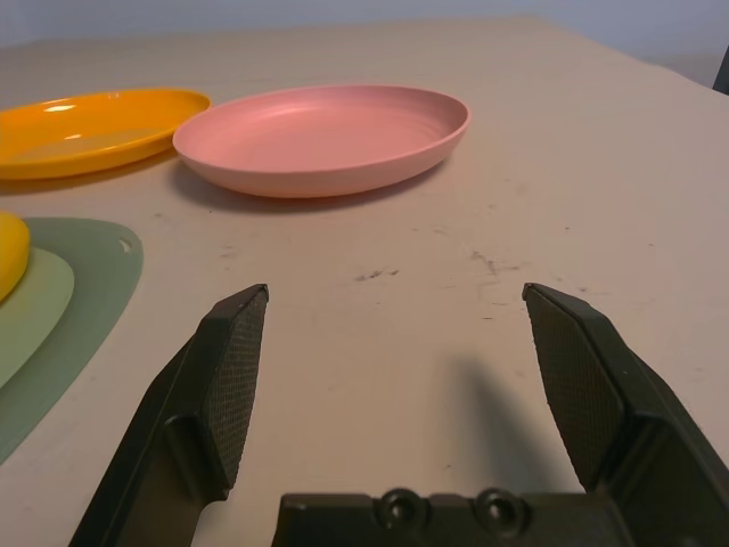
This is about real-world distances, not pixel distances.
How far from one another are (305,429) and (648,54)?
882 mm

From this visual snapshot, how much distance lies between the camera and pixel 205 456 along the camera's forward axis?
84mm

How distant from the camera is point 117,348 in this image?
6.35 inches

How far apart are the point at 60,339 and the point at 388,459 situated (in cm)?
13.0

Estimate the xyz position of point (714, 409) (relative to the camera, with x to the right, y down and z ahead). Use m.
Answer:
(0.106, 0.041, 0.131)

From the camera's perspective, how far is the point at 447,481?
0.116 meters

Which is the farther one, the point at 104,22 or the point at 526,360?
the point at 104,22

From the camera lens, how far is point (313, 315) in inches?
6.86

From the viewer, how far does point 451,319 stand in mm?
169

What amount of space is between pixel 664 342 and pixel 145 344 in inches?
7.27

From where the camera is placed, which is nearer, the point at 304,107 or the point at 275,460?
the point at 275,460

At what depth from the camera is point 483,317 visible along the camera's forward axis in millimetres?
170

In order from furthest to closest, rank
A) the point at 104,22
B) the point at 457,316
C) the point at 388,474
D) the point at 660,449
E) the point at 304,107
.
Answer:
the point at 104,22 → the point at 304,107 → the point at 457,316 → the point at 388,474 → the point at 660,449

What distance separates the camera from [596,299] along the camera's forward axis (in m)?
0.175

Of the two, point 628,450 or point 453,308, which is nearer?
point 628,450

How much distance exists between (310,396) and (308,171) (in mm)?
122

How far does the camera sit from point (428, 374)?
0.486 ft

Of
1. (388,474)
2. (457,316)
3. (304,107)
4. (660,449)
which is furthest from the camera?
(304,107)

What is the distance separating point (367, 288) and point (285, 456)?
3.21 inches

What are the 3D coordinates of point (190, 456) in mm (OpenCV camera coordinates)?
(-31, 34, 83)

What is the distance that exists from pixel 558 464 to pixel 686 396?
0.051 m

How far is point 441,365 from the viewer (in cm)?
15.1

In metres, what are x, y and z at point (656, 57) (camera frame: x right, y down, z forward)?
(0.496, -0.358, 0.736)
